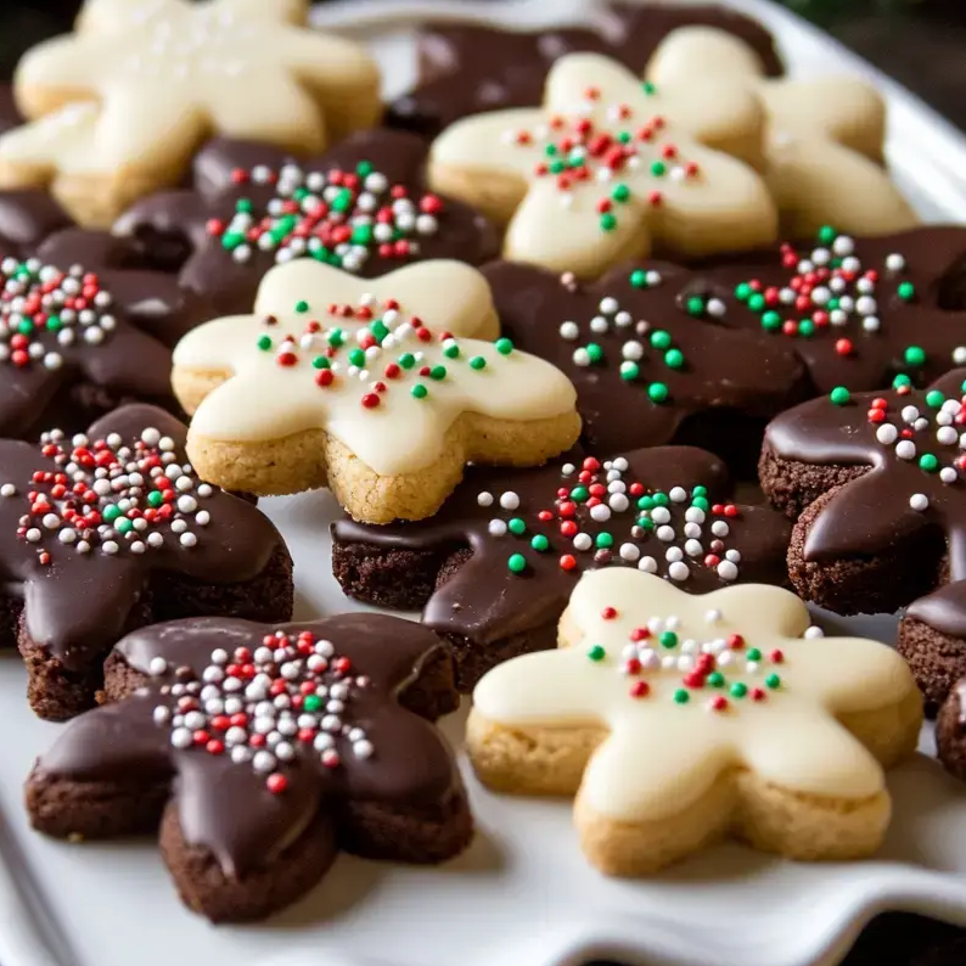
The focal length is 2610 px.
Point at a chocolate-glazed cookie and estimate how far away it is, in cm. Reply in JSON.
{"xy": [551, 544], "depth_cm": 38.7}
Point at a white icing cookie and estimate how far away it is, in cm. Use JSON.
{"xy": [700, 725], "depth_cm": 35.4}
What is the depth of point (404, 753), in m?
0.351
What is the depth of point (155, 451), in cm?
40.1
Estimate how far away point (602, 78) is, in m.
0.476
